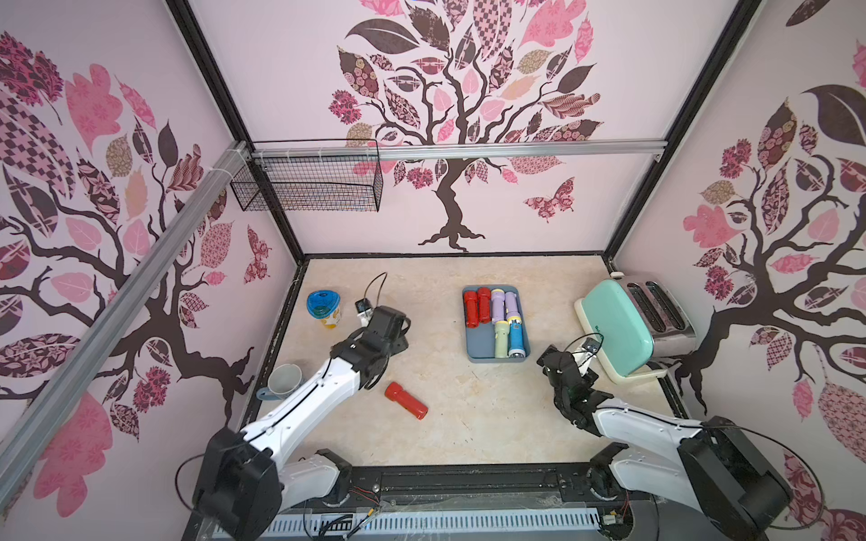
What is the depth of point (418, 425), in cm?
84.3
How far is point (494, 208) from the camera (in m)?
1.149
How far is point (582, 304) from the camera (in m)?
1.028
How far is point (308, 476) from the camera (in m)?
0.555
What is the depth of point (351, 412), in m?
0.881
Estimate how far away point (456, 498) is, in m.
0.742
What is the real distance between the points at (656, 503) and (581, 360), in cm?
33.4
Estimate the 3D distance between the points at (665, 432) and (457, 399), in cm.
50.2
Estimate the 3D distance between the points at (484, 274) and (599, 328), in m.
0.417
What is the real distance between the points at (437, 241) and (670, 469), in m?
0.927
